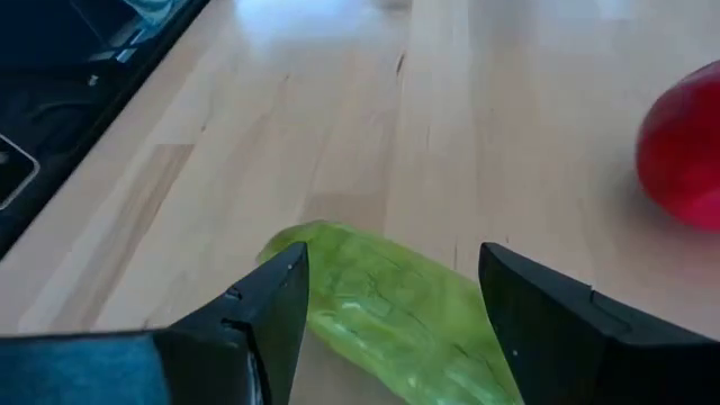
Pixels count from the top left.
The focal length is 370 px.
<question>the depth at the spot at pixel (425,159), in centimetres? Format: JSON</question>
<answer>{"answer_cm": 21}</answer>
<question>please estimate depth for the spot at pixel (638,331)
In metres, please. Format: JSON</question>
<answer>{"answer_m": 0.06}</answer>
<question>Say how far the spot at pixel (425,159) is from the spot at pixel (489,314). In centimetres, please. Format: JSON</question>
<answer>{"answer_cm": 12}</answer>
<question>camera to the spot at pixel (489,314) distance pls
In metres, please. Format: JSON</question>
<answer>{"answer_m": 0.10}</answer>
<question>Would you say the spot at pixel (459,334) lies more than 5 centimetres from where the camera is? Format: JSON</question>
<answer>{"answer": true}</answer>
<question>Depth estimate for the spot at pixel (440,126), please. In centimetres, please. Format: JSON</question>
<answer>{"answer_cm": 23}</answer>
